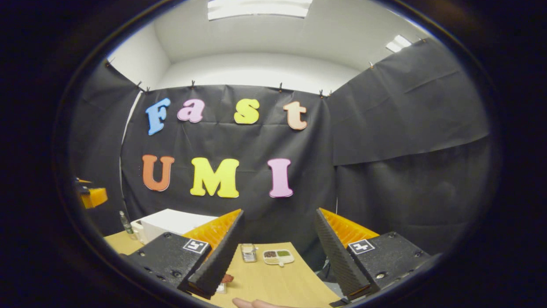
In this image, the depth of the spot at pixel (208, 92) is roughly 102.9 centimeters.
The distance between the lens and the spot at pixel (274, 160) is 103.7 centimeters.
The depth of the spot at pixel (384, 80) is 55.6 centimeters.
The depth gap between the spot at pixel (381, 152) and the farther spot at pixel (310, 116) is 51.9 centimeters.
The spot at pixel (312, 198) lies at roughly 104.7 centimeters from the camera.
In the real scene, the spot at pixel (208, 92) and the spot at pixel (384, 80) are separated by 134.0 centimeters, point to point.
The depth of the spot at pixel (176, 98) is 95.4 centimeters.
